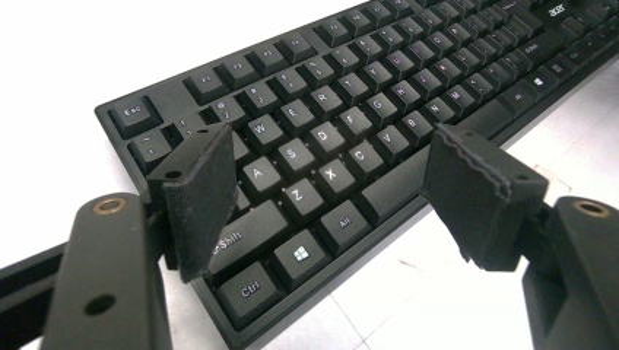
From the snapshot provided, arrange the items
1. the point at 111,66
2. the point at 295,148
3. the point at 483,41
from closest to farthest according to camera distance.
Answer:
the point at 295,148 → the point at 111,66 → the point at 483,41

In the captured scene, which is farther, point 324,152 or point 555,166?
point 555,166

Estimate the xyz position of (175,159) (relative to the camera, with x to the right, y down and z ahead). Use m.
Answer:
(-0.035, -0.004, 0.084)

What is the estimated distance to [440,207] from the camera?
102 mm

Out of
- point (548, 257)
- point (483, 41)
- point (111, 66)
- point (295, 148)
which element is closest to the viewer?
point (548, 257)

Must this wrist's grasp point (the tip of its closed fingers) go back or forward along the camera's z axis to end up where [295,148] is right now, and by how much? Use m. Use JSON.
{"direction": "forward", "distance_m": 0.042}

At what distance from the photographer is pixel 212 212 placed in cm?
9.2

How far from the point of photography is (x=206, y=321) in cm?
12.9

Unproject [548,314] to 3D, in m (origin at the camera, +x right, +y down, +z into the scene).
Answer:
(0.048, 0.028, 0.063)

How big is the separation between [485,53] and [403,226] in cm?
13.1

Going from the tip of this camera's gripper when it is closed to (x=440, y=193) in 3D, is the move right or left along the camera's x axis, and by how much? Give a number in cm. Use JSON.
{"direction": "right", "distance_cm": 3.7}

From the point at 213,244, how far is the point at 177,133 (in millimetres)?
74

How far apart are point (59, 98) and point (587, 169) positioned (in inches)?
12.18

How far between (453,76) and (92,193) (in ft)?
0.665

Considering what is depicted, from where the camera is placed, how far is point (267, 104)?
0.159 meters

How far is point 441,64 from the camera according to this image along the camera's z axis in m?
0.191

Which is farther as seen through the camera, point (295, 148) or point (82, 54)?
point (82, 54)

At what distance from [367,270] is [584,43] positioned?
23.6 centimetres

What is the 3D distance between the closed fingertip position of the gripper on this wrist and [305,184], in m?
0.036

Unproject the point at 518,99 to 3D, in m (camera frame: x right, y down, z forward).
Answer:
(0.126, -0.045, 0.190)

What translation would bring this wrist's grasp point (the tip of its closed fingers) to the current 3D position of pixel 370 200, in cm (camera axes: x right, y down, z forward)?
(2.3, 1.6, 3.7)

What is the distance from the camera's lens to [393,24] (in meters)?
0.207

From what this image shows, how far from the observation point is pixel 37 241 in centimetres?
13.3

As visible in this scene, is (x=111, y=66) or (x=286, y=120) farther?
(x=111, y=66)

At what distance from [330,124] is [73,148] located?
0.127 m

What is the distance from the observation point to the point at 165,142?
0.142 metres

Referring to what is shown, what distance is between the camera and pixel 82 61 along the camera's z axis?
0.178m
